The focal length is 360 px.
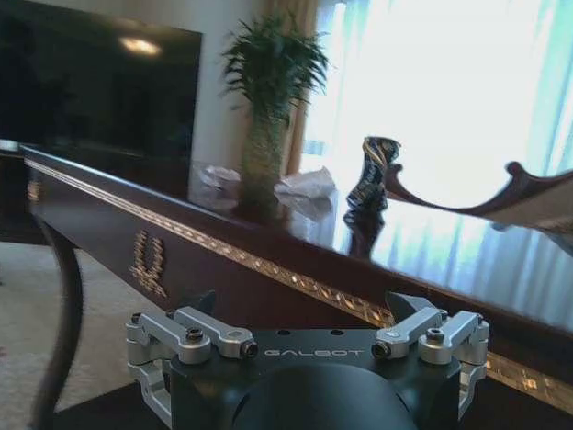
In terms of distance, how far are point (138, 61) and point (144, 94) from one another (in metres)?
0.225

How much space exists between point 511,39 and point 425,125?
0.666 metres

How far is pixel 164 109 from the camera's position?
2.615 m

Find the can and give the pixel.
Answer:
(372,172)

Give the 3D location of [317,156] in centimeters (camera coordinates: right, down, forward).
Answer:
(26.1, -49.3, 305.8)

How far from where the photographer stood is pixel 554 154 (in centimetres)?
201.1

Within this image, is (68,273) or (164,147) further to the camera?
(164,147)

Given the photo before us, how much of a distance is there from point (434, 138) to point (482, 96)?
1.204ft

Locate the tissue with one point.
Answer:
[306,185]

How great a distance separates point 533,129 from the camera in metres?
2.064

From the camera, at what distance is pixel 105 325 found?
5.438 ft

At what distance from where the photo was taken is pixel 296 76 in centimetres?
235.4

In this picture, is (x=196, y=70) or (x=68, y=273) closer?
(x=68, y=273)

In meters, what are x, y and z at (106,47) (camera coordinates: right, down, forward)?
(-1.249, -1.161, 2.464)

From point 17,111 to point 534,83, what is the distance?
10.824 ft

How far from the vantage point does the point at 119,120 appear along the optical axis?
2.577 meters

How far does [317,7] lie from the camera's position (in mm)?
2893

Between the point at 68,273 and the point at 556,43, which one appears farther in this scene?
the point at 556,43

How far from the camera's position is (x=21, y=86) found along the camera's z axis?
2415 mm
